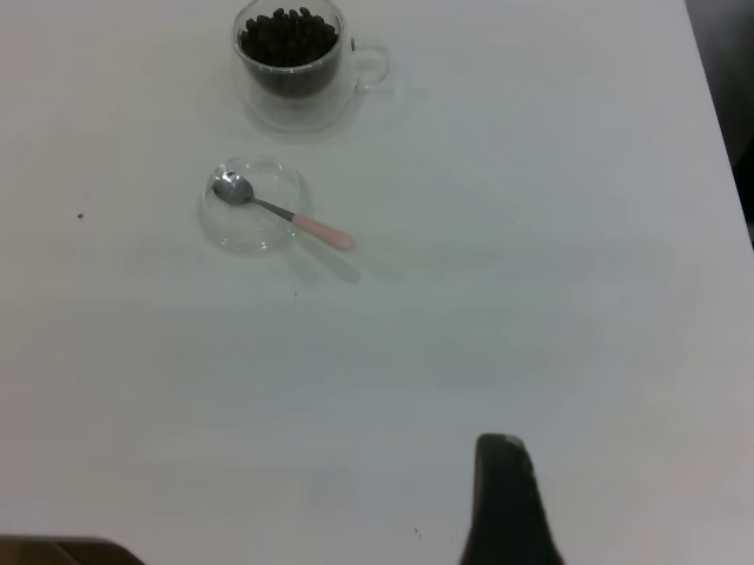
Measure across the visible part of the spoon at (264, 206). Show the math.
Actual size ≈ 11.9 cm
Edge pixels: (215, 179), (344, 250)
Apparent size = √((344 - 215)² + (250 - 179)²) = 147 px
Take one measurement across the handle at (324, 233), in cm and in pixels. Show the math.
Actual size ≈ 5.3 cm
Edge pixels: (291, 220), (352, 245)
Apparent size = √((352 - 291)² + (245 - 220)²) = 66 px
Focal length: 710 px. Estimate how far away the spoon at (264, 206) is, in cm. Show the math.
Distance from the camera = focal length · actual size / apparent size = 710 · 11.9 / 147 = 57.5 cm
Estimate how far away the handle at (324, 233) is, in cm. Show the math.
Distance from the camera = focal length · actual size / apparent size = 710 · 5.3 / 66 = 57.0 cm
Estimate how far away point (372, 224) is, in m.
0.546
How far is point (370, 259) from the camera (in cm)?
53.1
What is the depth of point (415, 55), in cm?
62.6
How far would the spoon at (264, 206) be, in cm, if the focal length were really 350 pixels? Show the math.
Distance from the camera = focal length · actual size / apparent size = 350 · 11.9 / 147 = 28.3 cm
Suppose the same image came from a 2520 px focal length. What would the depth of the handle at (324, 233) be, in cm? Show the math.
Distance from the camera = focal length · actual size / apparent size = 2520 · 5.3 / 66 = 202.4 cm
